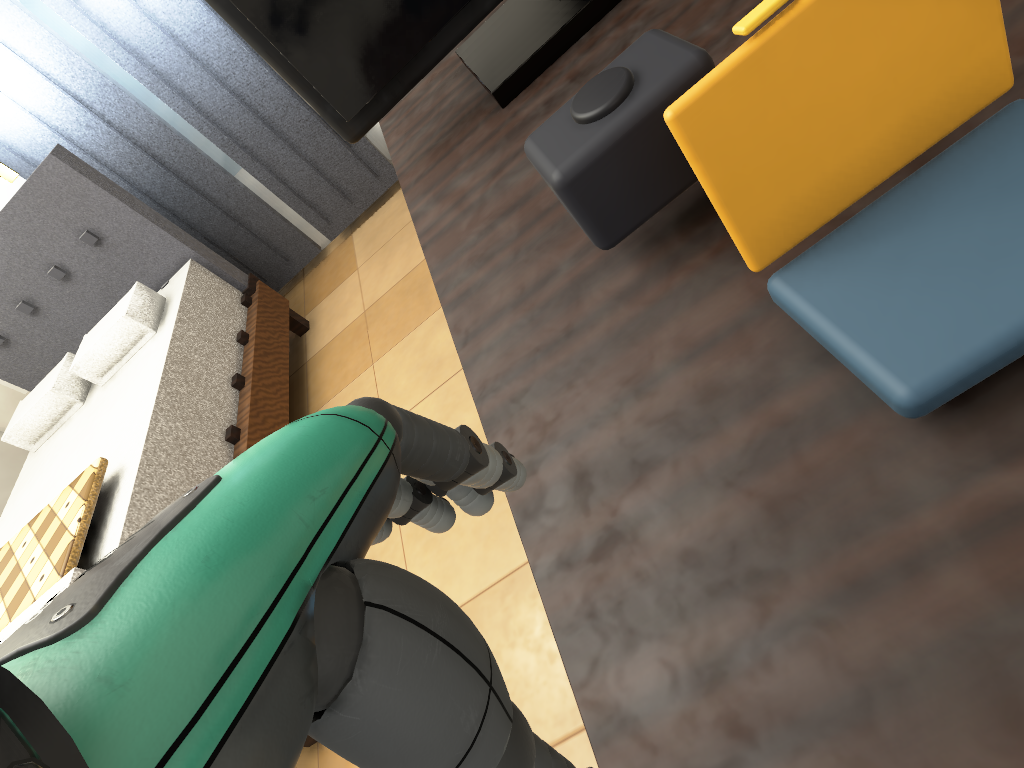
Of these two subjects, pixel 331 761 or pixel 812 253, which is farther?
pixel 331 761

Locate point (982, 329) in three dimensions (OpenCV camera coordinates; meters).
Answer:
(0.238, -0.028, 0.290)

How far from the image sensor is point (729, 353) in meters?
0.42

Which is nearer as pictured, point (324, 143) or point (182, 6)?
point (182, 6)

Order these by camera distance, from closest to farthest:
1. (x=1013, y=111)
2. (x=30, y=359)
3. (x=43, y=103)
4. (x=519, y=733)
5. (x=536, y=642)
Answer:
(x=519, y=733) → (x=1013, y=111) → (x=536, y=642) → (x=43, y=103) → (x=30, y=359)

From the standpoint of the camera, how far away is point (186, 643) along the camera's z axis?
0.07 meters

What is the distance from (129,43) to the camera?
243.6 cm

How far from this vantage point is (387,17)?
2.582ft

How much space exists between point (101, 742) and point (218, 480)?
5.0cm

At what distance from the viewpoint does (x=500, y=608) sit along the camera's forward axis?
1.47 metres

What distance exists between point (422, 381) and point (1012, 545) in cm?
197.2

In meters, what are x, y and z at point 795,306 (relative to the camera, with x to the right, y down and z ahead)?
(0.179, -0.049, 0.362)

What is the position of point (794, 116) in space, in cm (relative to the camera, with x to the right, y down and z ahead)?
(16.2, -15.4, 33.0)

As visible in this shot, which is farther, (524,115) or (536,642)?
(536,642)

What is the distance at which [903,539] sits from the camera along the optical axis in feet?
0.99

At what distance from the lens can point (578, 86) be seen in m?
0.75

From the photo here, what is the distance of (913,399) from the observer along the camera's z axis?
297 millimetres

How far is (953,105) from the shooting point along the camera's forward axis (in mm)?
343

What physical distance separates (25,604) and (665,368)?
1808 millimetres

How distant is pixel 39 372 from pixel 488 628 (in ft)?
8.68

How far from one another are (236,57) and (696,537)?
9.895ft

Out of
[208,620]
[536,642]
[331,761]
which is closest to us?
[208,620]

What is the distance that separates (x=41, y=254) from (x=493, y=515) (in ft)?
7.47
